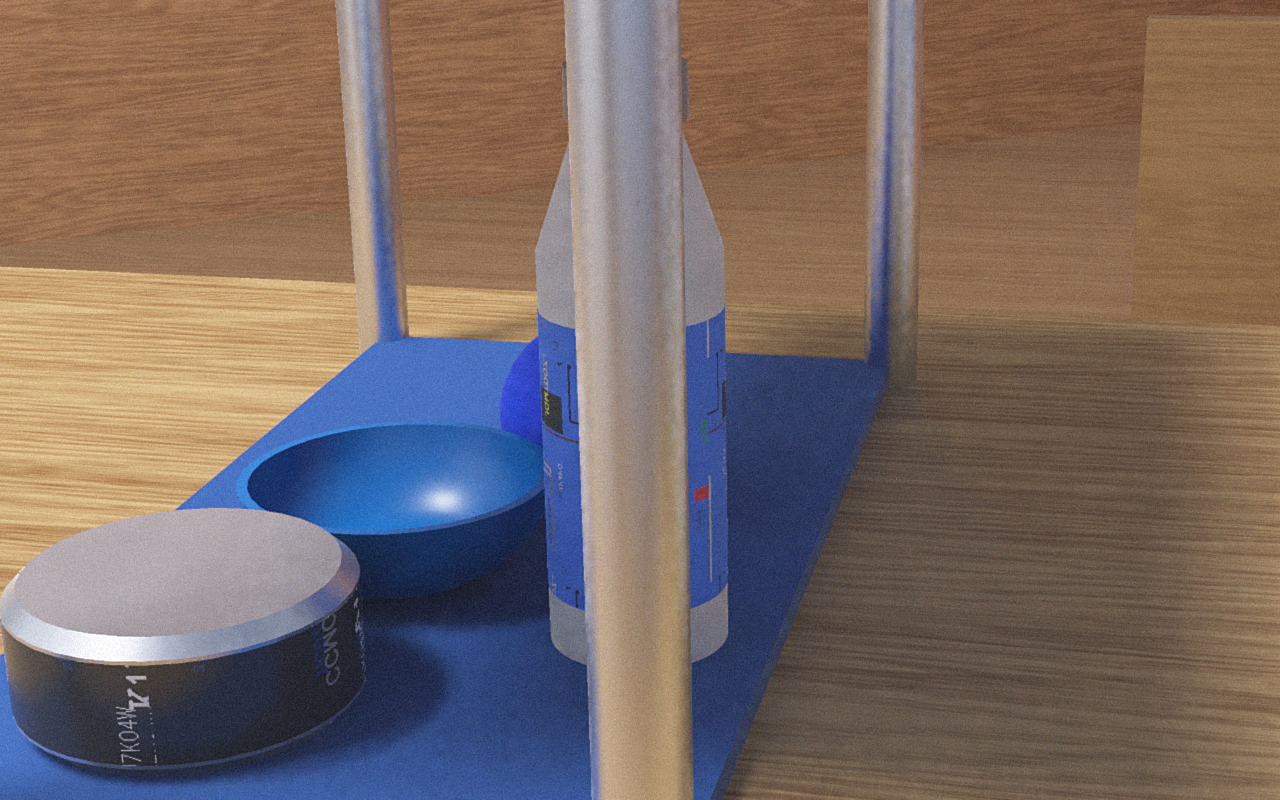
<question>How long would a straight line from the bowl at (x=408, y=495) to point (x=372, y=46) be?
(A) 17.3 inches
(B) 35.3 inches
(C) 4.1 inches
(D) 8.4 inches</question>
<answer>D</answer>
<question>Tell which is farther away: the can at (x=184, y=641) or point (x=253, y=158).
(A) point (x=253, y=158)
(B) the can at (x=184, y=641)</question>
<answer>A</answer>
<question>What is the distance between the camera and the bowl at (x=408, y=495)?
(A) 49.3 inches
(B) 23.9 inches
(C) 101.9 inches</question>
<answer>B</answer>
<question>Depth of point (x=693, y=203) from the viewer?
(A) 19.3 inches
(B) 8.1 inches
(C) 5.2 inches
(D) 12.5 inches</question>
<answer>A</answer>
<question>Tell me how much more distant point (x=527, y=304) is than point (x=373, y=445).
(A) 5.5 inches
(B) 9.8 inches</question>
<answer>B</answer>
